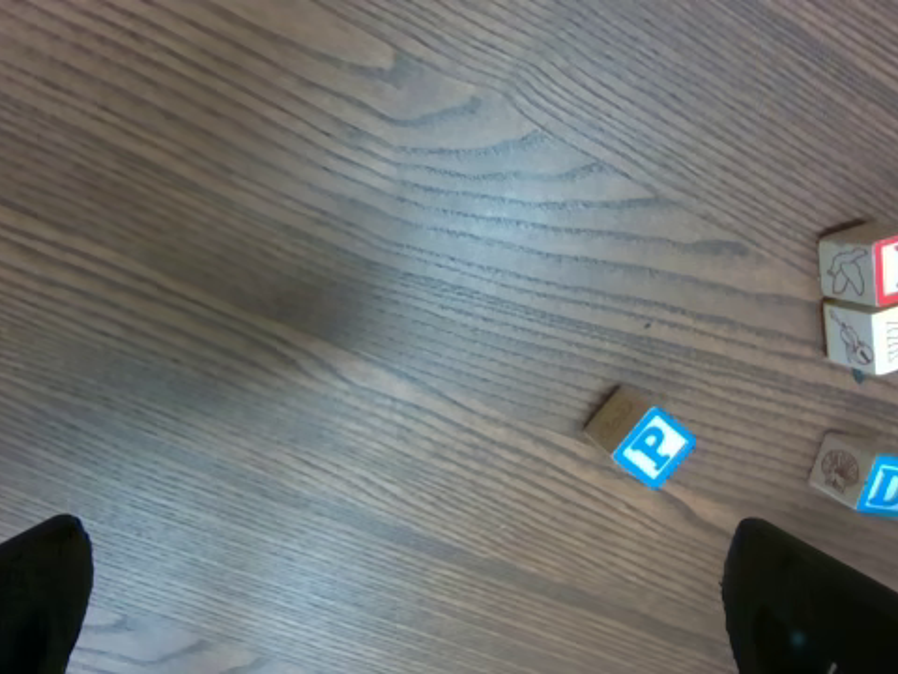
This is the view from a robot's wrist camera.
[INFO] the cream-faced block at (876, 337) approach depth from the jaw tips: 6.9 in
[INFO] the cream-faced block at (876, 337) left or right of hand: right
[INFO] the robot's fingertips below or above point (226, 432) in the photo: below
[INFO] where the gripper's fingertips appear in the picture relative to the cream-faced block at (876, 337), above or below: below
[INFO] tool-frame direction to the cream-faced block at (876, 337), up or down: down
